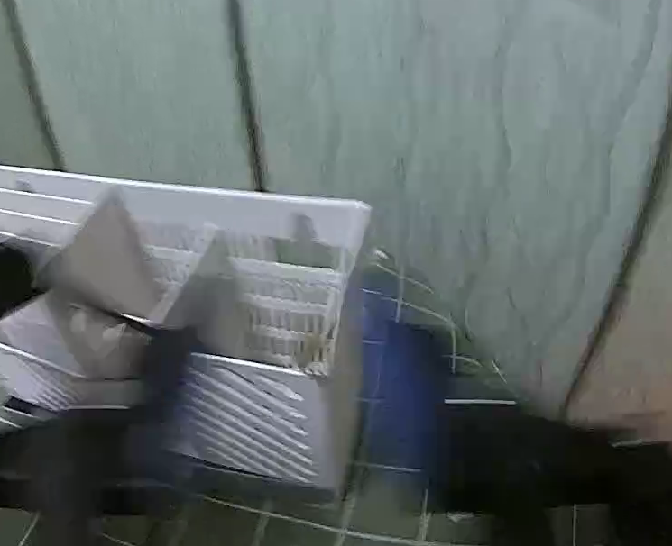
**whats closer to the camera the spot at [593, 66] or the spot at [419, 278]
(1) the spot at [593, 66]
(2) the spot at [419, 278]**
1

**In this picture, how far from the camera is the spot at [381, 242]?
(1) 26.0in
(2) 17.4in**
1

**how far between the spot at [608, 315] and the spot at [514, 55]
(1) 12.2in
(2) 19.4in
(3) 30.8in
(4) 48.9in**
1

**Guess how far the spot at [608, 315] is from the lens.
(1) 22.3in
(2) 7.1in
(3) 39.7in
(4) 12.6in**
1

**Can you measure the spot at [382, 203] to the spot at [474, 250]?
(1) 26.2in
(2) 8.2in
(3) 4.6in
(4) 14.7in**
3

**In terms of depth, which comes first from the camera: the spot at [382, 203] or the spot at [514, 55]?
(1) the spot at [514, 55]
(2) the spot at [382, 203]**
1

